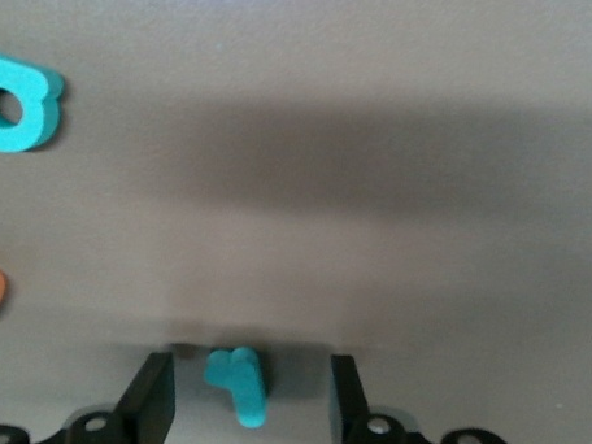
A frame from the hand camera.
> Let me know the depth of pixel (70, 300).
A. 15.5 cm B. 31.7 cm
A
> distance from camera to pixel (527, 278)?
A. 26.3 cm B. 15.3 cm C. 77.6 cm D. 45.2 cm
B
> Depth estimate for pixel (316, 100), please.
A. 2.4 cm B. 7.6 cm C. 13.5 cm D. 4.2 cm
C
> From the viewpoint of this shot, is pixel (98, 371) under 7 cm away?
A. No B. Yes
A
